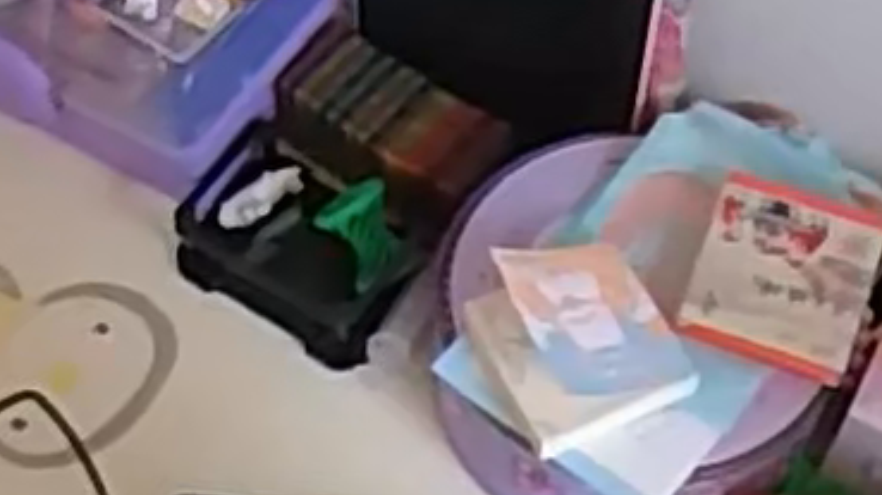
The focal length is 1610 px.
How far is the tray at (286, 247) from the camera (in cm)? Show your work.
Edge pixels: (199, 183), (397, 304)
True size ≈ 13.7 cm
Size in pixels = √((397 - 199)² + (304 - 183)²) = 232 px
Depth = focal length × true size / size in pixels = 1610 × 13.7 / 232 = 95.1 cm
